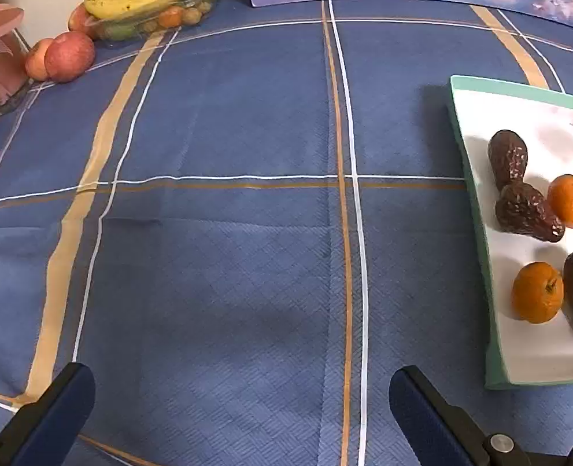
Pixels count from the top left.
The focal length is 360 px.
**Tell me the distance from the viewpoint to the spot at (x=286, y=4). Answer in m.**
Roughly 0.390 metres from the viewpoint.

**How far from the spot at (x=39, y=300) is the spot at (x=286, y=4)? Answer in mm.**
About 434 millimetres.

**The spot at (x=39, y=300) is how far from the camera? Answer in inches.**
I'd estimate 9.2 inches.

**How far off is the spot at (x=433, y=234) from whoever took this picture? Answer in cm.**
Somewhere near 21.7 centimetres.

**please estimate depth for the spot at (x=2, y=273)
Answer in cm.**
About 25.5 centimetres.

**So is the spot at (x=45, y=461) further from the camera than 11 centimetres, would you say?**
No.

